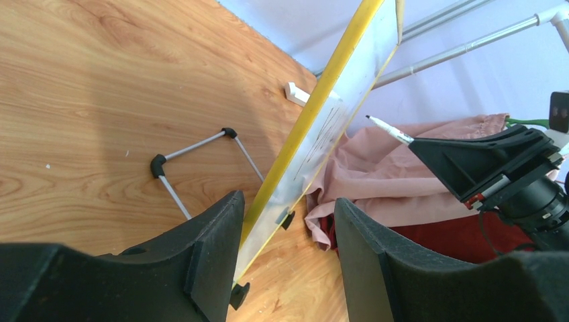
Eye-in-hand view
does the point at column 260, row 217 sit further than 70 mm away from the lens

Yep

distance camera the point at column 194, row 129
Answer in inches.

13.8 in

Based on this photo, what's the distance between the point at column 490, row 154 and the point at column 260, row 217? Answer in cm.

27.5 cm

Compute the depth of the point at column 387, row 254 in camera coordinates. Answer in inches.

2.9 in

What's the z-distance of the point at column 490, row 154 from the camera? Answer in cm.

30.1 cm

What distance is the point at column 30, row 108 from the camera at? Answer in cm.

20.6 cm

